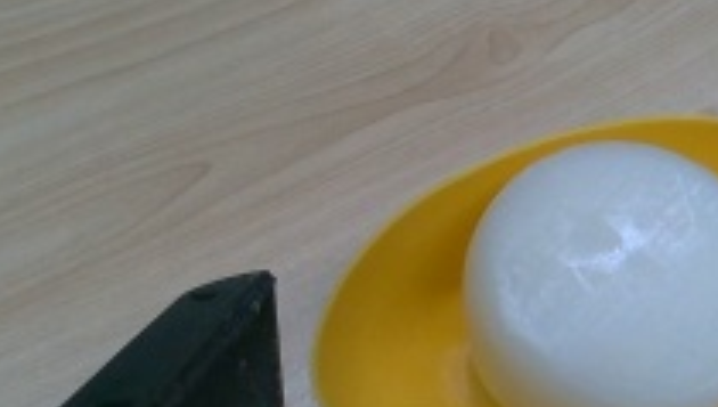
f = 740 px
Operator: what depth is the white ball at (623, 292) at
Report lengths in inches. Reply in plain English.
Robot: The white ball at (623, 292) has a depth from the camera of 5.3 inches.
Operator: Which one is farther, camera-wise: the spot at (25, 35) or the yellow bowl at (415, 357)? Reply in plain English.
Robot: When the spot at (25, 35) and the yellow bowl at (415, 357) are compared by camera distance, the farther is the spot at (25, 35).
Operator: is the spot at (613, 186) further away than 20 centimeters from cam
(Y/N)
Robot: N
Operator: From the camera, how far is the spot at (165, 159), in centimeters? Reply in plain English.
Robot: The z-distance from the camera to the spot at (165, 159) is 24.4 centimeters.
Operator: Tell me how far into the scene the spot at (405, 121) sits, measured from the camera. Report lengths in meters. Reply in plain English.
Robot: Looking through the camera, the spot at (405, 121) is about 0.243 meters away.
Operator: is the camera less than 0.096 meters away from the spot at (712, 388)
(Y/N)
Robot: N
